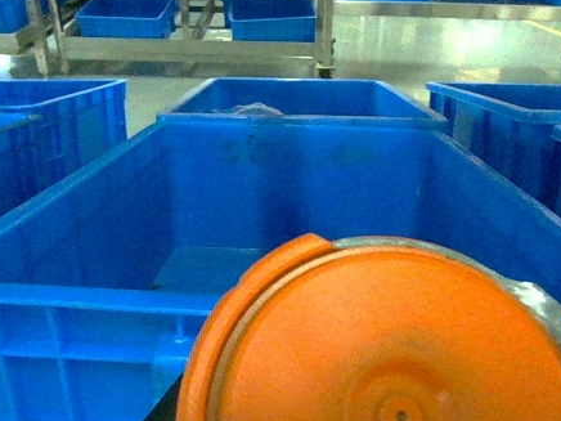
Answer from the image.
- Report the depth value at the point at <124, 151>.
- 453 millimetres.
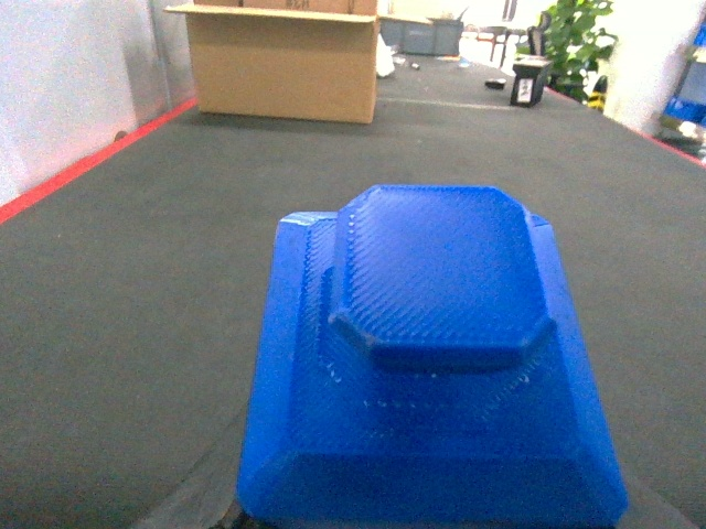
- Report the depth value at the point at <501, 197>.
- 73 millimetres.
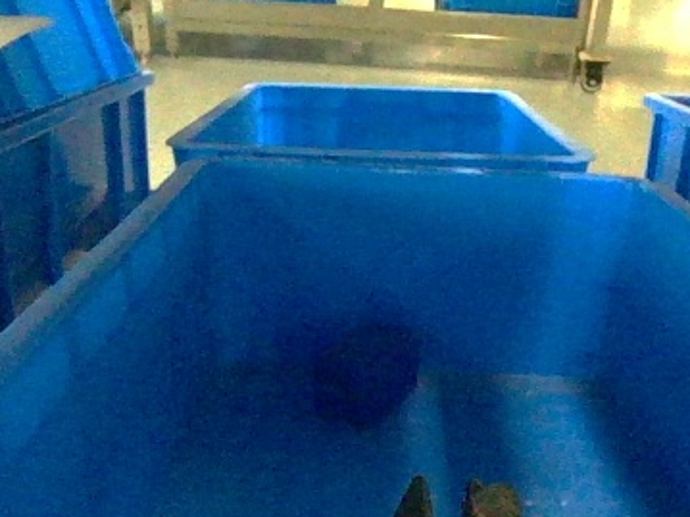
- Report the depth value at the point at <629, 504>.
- 435 millimetres.
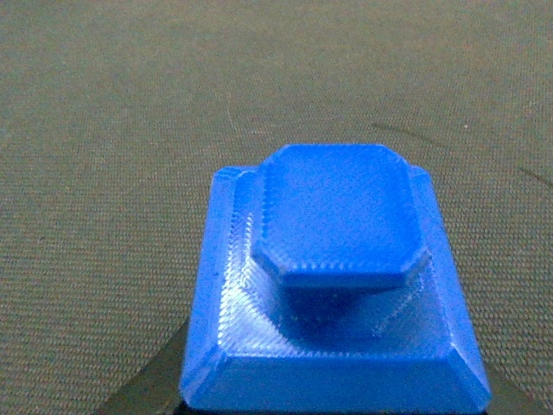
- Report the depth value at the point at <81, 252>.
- 145 millimetres.
